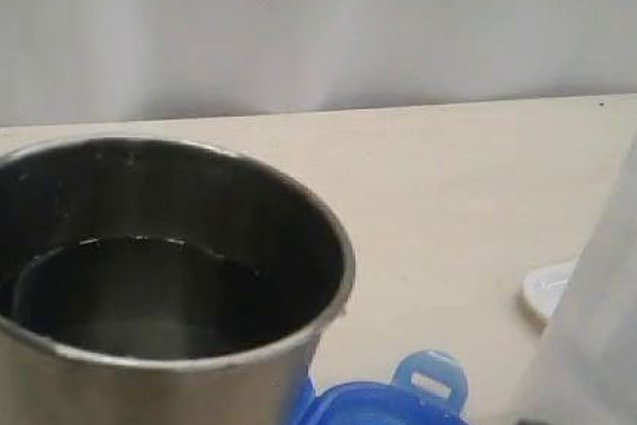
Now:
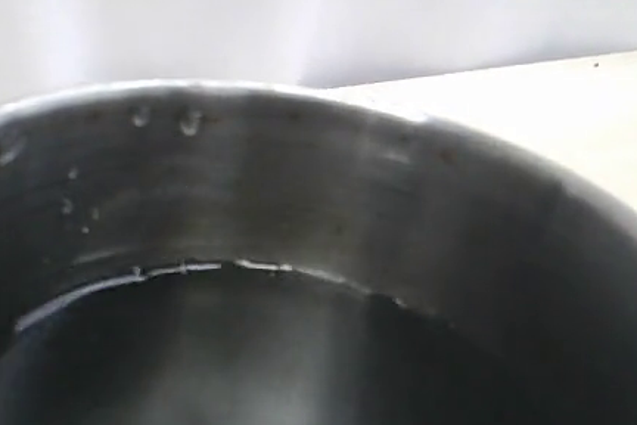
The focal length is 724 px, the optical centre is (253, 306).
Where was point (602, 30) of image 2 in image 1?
[612, 72]
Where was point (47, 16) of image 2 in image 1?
[111, 39]
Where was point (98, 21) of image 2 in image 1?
[152, 44]
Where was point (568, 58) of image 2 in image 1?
[578, 96]
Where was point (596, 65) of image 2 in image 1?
[601, 104]
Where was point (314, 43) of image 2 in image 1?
[339, 71]
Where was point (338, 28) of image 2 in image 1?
[361, 60]
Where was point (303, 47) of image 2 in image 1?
[328, 74]
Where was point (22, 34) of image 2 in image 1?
[90, 52]
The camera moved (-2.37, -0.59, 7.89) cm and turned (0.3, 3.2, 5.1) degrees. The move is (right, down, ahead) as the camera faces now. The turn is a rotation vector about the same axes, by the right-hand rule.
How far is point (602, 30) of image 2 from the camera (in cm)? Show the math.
Same point in image 1: (612, 72)
Lens distortion: small
Without the rotation = (612, 72) rotated by (-0.3, -3.2, -5.1) degrees = (541, 54)
Shift in x = 541 - 602 = -61 px
Pixels from centre = 541 - 253 = 288 px
Depth = (focal length × move right - pixels from centre × move ahead) / shift = (724 × (-2.37) - 288 × 7.89) / (-61) = (-1715.88 - 2272.32) / (-61) = -3988.2 / (-61) = 65.4 cm
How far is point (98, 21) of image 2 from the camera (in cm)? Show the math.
Same point in image 1: (152, 44)
Lens distortion: small
Without the rotation = (152, 44) rotated by (-0.3, -3.2, -5.1) degrees = (88, 57)
Shift in y = 57 - 21 = 36 px
Pixels from centre = 57 - 306 = -249 px
Depth = (focal length × move down - pixels from centre × move ahead) / shift = (724 × (-0.59) - (-249) × 7.89) / 36 = (-427.16 - (-1964.61)) / 36 = 1537.45 / 36 = 42.7 cm
